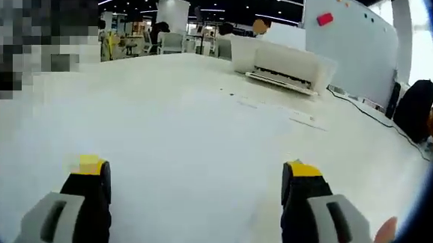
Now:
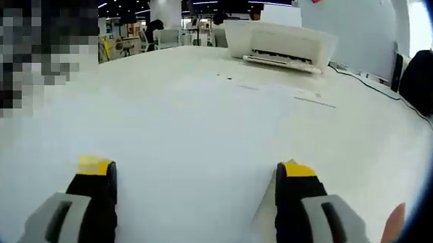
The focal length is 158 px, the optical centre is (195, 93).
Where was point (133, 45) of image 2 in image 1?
[136, 44]
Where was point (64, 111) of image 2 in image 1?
[68, 106]
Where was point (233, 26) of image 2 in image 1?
[239, 41]
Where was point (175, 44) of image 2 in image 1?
[178, 49]
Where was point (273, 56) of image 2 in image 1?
[274, 75]
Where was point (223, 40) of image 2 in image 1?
[226, 51]
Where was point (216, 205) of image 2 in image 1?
[215, 212]
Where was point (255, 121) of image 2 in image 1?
[252, 139]
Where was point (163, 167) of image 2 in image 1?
[168, 174]
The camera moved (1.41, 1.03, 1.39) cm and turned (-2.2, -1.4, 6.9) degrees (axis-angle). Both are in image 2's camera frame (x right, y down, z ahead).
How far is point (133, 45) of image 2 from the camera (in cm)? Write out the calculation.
Same point in image 1: (136, 44)
Lens distortion: too large to triangulate
Estimated depth ≈ 424.8 cm
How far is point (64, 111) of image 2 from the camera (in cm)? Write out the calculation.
Same point in image 1: (68, 106)
Lens distortion: too large to triangulate
Estimated depth ≈ 19.8 cm
